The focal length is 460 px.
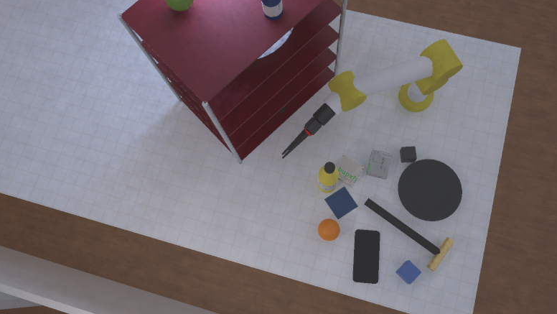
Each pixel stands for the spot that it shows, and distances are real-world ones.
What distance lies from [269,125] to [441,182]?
58.5 centimetres

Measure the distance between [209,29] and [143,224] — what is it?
28.39 inches

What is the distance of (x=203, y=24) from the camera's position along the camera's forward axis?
107.1cm

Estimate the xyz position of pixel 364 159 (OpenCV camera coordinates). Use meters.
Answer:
(0.279, 0.007, 1.501)

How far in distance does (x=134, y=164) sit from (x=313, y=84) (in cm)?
65.7

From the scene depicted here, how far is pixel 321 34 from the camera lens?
1.332m

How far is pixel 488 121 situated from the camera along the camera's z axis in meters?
1.505

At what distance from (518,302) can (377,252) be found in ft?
3.095

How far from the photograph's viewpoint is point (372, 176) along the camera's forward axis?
1.483m

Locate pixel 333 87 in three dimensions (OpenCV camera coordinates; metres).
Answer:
(0.163, -0.207, 1.375)

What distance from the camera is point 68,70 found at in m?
1.658

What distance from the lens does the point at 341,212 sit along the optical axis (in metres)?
1.461

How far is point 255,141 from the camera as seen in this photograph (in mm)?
1536

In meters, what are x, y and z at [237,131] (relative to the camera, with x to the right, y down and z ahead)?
(-0.123, -0.076, 1.412)

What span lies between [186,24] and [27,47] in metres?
0.935

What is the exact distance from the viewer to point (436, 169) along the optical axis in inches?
57.73

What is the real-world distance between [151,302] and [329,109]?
1017mm

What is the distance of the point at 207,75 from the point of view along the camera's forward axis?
1.037 m
